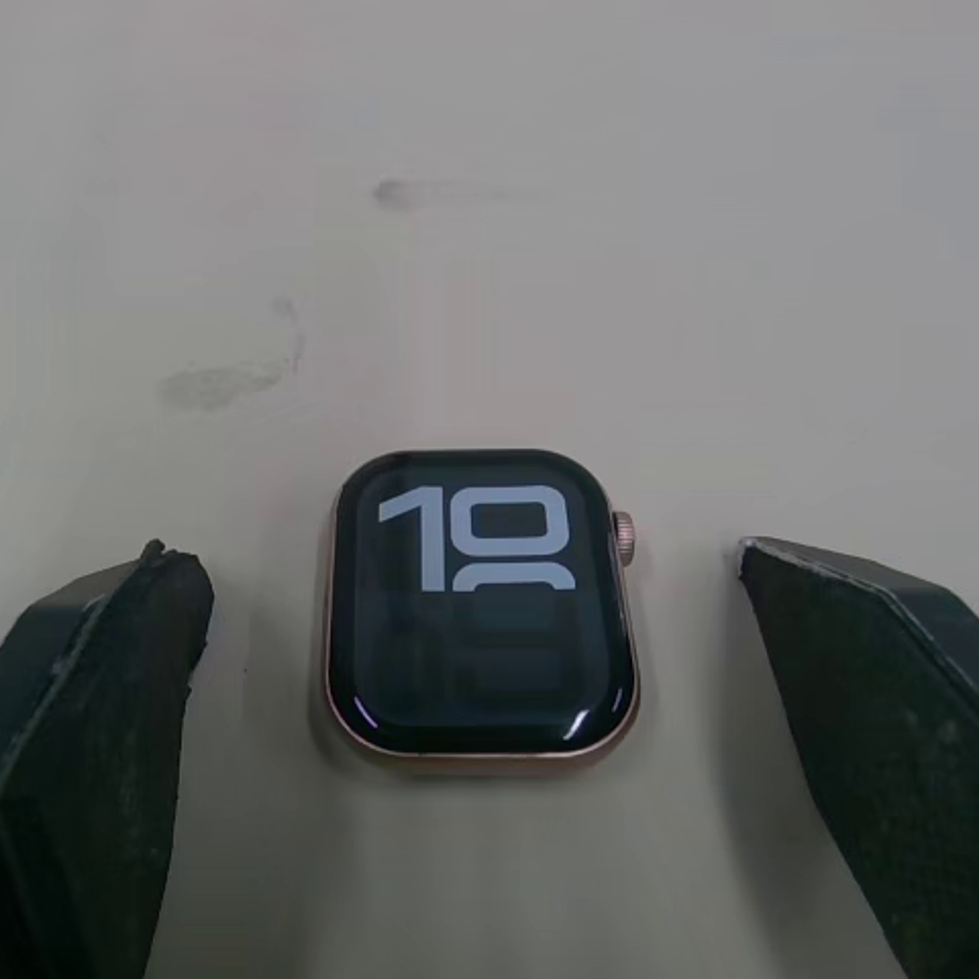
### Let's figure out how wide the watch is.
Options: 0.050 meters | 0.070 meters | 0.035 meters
0.035 meters

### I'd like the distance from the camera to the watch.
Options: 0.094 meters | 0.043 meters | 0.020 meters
0.094 meters

